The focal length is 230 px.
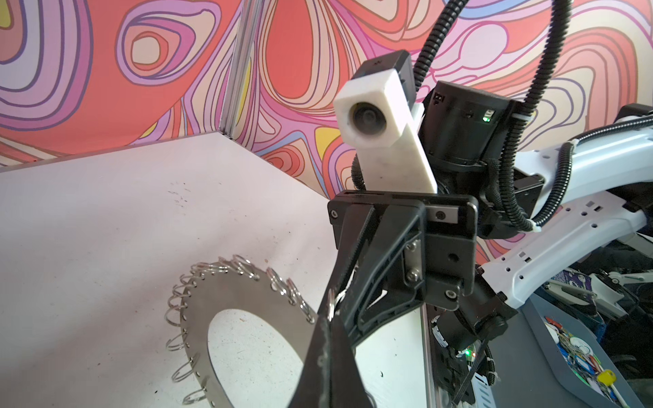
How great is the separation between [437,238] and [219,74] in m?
0.75

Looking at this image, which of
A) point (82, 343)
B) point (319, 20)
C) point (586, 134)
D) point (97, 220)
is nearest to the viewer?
point (82, 343)

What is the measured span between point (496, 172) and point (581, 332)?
0.81 m

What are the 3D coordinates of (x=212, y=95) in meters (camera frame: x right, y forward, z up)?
(-0.347, 0.682, 0.294)

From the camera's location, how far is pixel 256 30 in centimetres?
66.1

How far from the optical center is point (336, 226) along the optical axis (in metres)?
0.18

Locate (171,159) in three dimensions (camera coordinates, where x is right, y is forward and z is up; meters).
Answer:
(-0.363, 0.527, 0.089)

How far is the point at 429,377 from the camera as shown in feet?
1.23

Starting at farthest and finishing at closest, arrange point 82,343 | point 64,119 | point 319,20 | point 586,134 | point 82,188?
1. point 319,20
2. point 64,119
3. point 82,188
4. point 586,134
5. point 82,343

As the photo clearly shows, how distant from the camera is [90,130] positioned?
0.45 m

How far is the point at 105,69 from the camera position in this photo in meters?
0.43

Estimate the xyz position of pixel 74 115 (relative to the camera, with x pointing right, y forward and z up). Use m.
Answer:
(-0.462, 0.415, 0.144)

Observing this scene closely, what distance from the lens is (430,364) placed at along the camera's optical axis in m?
0.40

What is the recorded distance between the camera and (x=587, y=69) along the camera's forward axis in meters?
0.48

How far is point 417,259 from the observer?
0.472 feet

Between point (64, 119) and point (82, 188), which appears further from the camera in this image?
point (64, 119)

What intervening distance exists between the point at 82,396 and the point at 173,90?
0.57m

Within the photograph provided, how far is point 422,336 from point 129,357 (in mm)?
448

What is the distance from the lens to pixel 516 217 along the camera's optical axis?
0.21 meters

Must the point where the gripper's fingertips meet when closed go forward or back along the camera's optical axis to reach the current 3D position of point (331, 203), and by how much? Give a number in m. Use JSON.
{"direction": "forward", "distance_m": 0.082}

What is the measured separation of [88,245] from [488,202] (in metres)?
0.49

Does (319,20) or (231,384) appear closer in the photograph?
(231,384)

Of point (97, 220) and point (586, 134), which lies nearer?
point (586, 134)

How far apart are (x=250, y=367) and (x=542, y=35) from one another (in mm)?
785

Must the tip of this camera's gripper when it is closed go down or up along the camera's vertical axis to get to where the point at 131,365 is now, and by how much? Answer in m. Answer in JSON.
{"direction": "down", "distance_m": 0.111}

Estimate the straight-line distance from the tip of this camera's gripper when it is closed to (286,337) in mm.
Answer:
26

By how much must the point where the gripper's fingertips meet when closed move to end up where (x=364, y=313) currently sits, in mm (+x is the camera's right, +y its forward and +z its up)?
(20, 29, -6)
